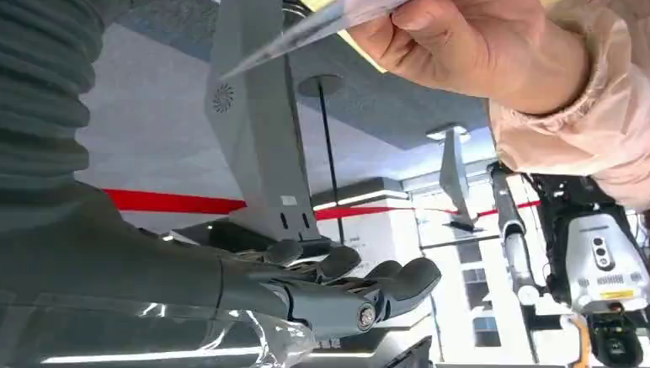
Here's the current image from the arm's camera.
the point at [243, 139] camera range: 1.09 m.
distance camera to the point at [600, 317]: 1.50 m.
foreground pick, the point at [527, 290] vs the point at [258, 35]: The point at [258, 35].
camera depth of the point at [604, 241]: 1.46 m.
